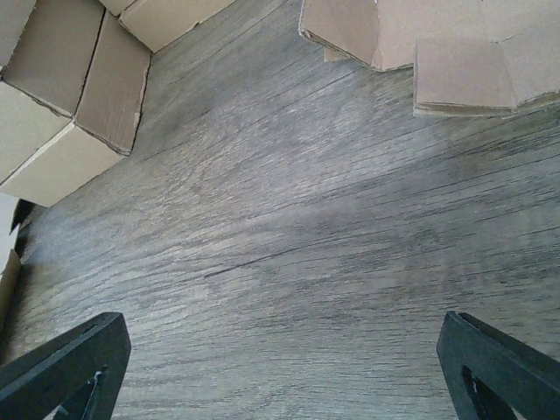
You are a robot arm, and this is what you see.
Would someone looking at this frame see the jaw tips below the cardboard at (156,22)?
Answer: Yes.
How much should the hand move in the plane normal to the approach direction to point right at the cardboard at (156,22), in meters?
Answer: Shift 0.150 m to the left and 0.103 m up.
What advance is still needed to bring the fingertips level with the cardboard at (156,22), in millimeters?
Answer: Around 379 mm to go.
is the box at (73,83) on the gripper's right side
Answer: No
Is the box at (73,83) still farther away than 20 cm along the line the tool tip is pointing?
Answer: Yes
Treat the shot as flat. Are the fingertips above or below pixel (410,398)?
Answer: In the shot, the fingertips are above pixel (410,398).
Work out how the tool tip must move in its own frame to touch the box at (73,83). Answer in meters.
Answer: Measured from the fingertips in gripper coordinates, the box at (73,83) lies 0.211 m to the left, 0.043 m up and 0.286 m forward.
